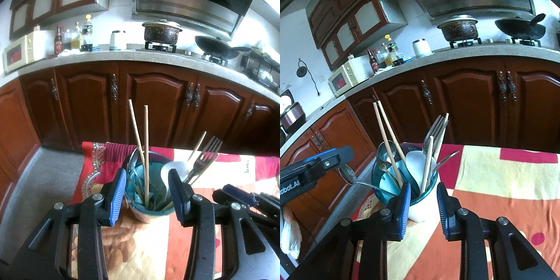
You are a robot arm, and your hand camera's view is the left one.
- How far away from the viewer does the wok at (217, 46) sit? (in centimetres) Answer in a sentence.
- The distance from the camera to the wok at (217, 46) is 56.3 centimetres.
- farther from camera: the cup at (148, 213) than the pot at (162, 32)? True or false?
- false
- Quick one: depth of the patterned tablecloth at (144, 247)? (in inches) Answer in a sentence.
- From the viewpoint of this photo, the patterned tablecloth at (144, 247) is 8.7 inches away.
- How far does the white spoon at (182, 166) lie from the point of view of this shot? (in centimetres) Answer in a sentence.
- Measured from the camera, the white spoon at (182, 166) is 22.0 centimetres away.
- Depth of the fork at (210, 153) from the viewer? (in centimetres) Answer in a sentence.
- From the lens, the fork at (210, 153) is about 18.0 centimetres away.
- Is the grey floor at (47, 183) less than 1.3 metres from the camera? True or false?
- true
